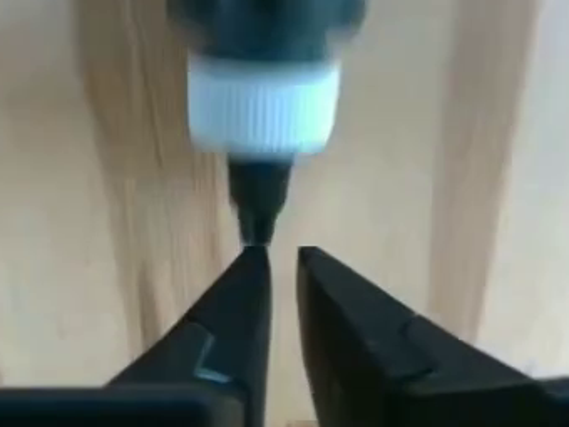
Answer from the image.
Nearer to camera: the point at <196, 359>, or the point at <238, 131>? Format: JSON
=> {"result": "point at <196, 359>"}
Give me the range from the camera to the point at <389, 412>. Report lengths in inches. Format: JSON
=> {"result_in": 2.7}
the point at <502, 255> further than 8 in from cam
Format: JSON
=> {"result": false}
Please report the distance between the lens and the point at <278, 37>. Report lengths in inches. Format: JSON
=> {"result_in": 3.3}
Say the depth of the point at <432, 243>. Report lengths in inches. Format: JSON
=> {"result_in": 5.7}
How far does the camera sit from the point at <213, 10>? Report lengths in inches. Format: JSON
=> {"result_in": 3.3}
